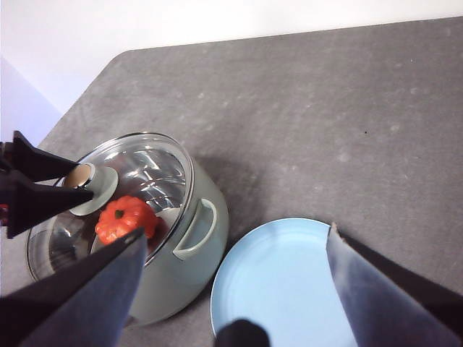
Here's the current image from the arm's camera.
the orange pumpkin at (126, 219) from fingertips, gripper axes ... Left by 14.6 cm, then down by 14.3 cm, then forward by 26.7 cm.
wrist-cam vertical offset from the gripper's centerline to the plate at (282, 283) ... Down by 20.9 cm.
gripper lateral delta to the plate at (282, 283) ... Right by 5.8 cm.
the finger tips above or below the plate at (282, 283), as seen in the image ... Above.
